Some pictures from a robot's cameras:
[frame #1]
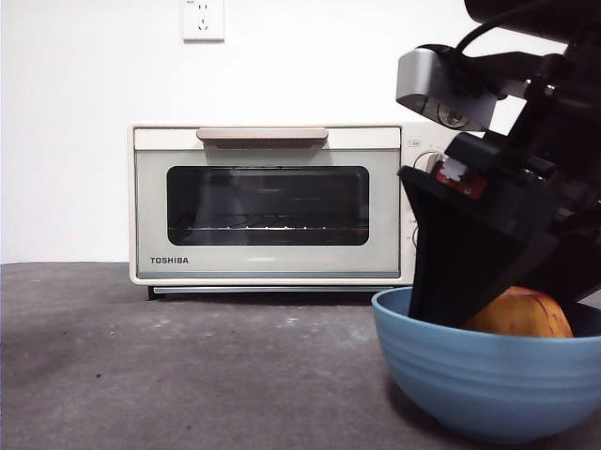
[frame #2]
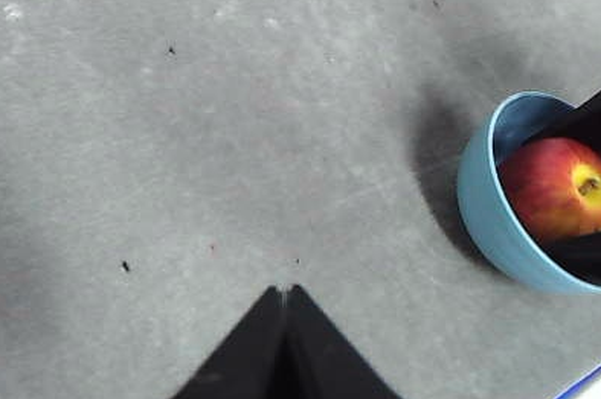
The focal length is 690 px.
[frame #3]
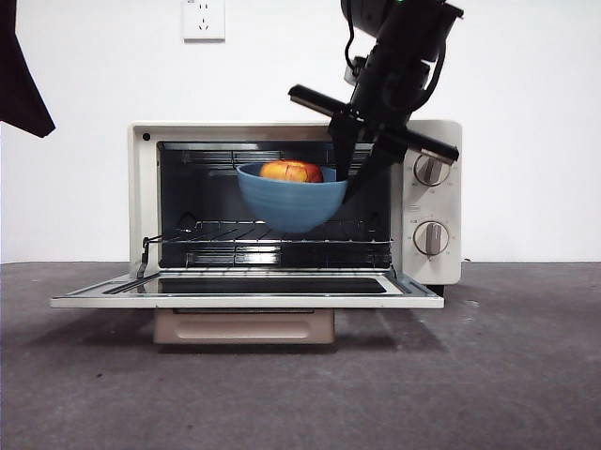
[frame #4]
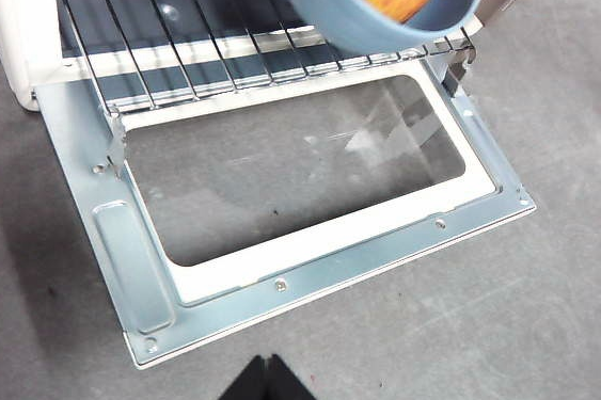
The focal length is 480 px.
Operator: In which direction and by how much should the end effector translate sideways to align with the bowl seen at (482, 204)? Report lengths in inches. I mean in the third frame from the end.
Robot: 4.1 in right
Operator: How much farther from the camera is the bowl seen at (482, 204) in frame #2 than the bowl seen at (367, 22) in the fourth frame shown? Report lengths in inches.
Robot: 5.6 in
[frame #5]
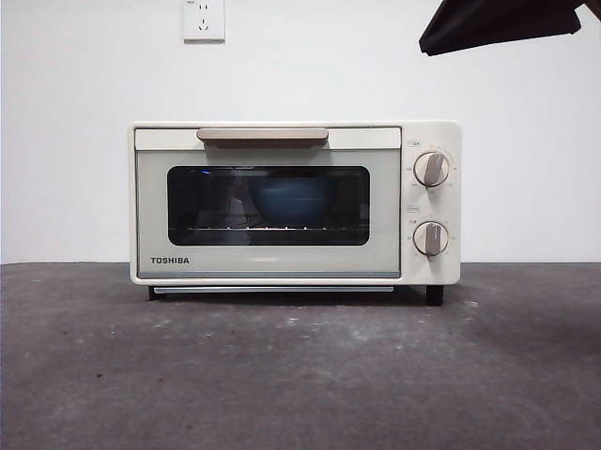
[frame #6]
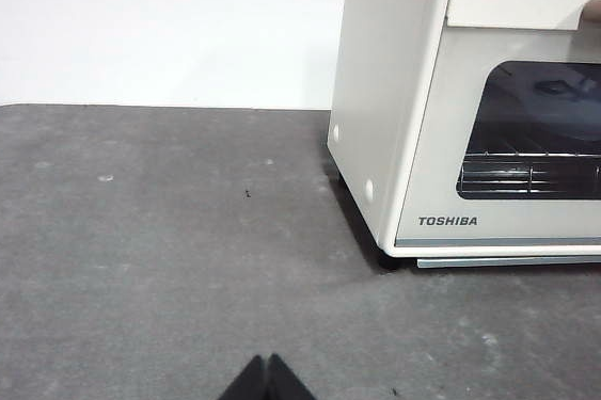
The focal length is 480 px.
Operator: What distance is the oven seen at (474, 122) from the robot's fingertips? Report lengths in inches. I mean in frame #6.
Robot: 9.3 in
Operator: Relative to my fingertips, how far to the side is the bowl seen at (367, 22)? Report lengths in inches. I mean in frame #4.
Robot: 1.8 in right
